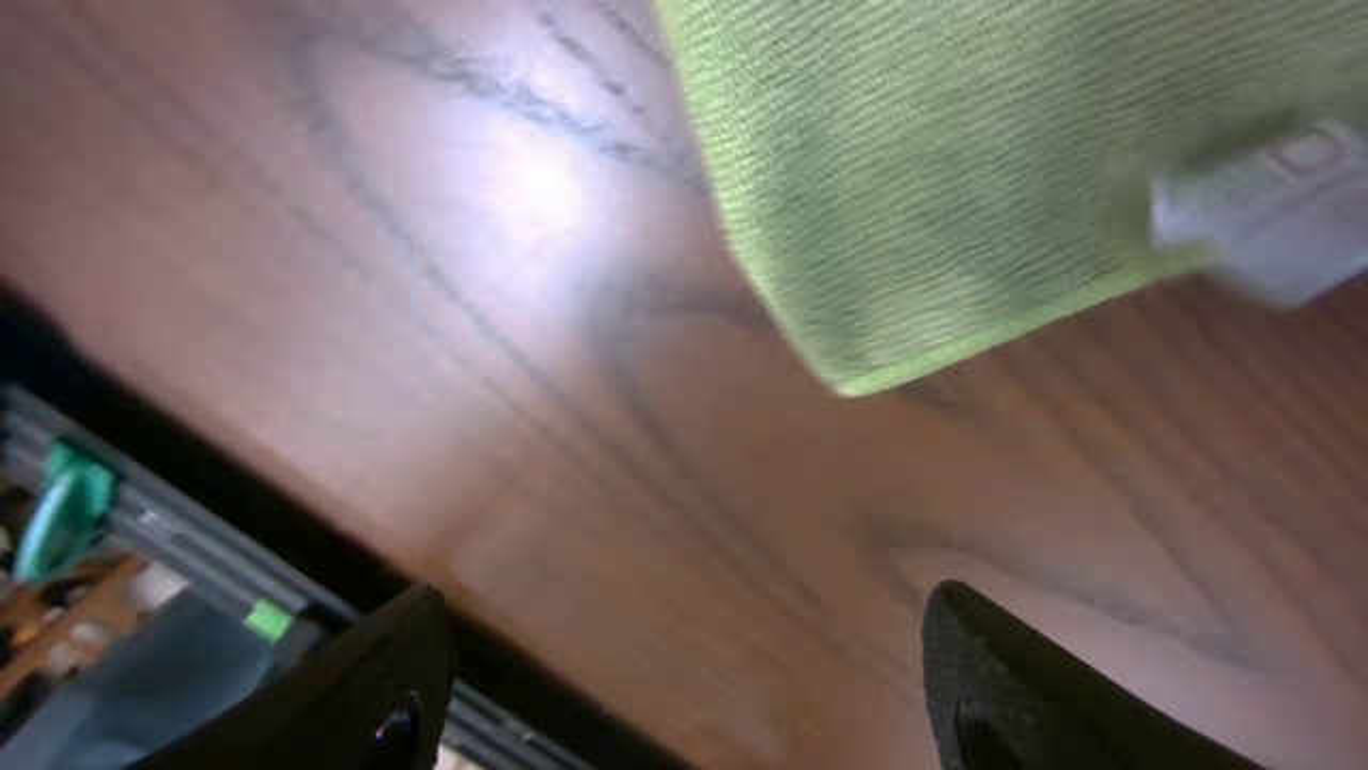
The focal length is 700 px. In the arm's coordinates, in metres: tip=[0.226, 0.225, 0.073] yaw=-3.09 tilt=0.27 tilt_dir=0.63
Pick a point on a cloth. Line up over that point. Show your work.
Cloth: pixel (937, 135)
Spot straight below the gripper: (761, 336)
Error right in the picture: about 0.031 m
Error up in the picture: about 0.049 m
Picture right, in the arm's axes = (cos(yaw), sin(yaw)) = (cos(-3.09), sin(-3.09)) = (-0.999, -0.052)
Picture up, in the arm's axes = (-sin(yaw), cos(yaw)) = (0.052, -0.999)
Move = error right * picture right + error up * picture up = 0.031 * (-0.999, -0.052) + 0.049 * (0.052, -0.999) = (-0.028, -0.051) m
New position = tip + move = (0.226, 0.225) + (-0.028, -0.051) = (0.198, 0.174) m
Distance to move = sqrt((-0.028)^2 + (-0.051)^2) = 0.058 m
Lined up before moving (within 0.02 m)? 0.058 >= 0.02, so no
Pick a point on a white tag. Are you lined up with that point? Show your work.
White tag: pixel (1275, 210)
Spot straight below the gripper: (761, 336)
Error right in the picture: about 0.090 m
Error up in the picture: about 0.040 m
Picture right, in the arm's axes = (cos(yaw), sin(yaw)) = (cos(-3.09), sin(-3.09)) = (-0.999, -0.052)
Picture up, in the arm's axes = (-sin(yaw), cos(yaw)) = (0.052, -0.999)
Move = error right * picture right + error up * picture up = 0.090 * (-0.999, -0.052) + 0.040 * (0.052, -0.999) = (-0.088, -0.045) m
New position = tip + move = (0.226, 0.225) + (-0.088, -0.045) = (0.138, 0.180) m
Distance to move = sqrt((-0.088)^2 + (-0.045)^2) = 0.099 m
Lined up (within 0.02 m)? 0.099 >= 0.02, so no
